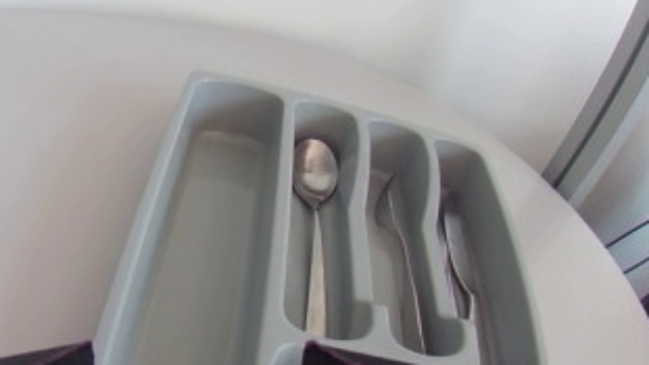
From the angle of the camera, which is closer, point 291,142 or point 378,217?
point 291,142

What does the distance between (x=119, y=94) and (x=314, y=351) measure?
1.353 ft

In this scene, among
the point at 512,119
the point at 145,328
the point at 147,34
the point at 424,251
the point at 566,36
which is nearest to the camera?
the point at 145,328

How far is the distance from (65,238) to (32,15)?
1.389 ft

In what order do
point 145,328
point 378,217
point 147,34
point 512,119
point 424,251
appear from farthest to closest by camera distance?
point 512,119 > point 147,34 > point 378,217 > point 424,251 > point 145,328

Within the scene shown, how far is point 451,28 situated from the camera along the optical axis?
69.4cm

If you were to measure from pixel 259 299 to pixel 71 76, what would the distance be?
0.342 metres

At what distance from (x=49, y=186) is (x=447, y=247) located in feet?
1.099

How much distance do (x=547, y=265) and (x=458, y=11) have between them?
15.92 inches

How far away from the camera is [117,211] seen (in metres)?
0.326

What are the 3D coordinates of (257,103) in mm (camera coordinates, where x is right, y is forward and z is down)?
(-56, 405, -69)

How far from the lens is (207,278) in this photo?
30.5 centimetres

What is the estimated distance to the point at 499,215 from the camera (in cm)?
38.8

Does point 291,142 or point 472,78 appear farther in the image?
point 472,78

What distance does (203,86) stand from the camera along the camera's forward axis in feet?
1.268

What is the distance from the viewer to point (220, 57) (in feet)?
1.835

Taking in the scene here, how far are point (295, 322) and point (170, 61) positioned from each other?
1.164 ft

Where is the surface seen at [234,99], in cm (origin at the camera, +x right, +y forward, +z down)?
(-7.6, 40.3, -7.3)

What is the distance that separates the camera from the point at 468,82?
2.489 ft

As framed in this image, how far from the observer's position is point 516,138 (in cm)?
85.0

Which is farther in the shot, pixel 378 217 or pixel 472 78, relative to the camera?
pixel 472 78

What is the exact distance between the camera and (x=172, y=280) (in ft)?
0.967

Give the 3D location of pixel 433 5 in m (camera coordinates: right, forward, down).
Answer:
(0.172, 0.666, -0.262)
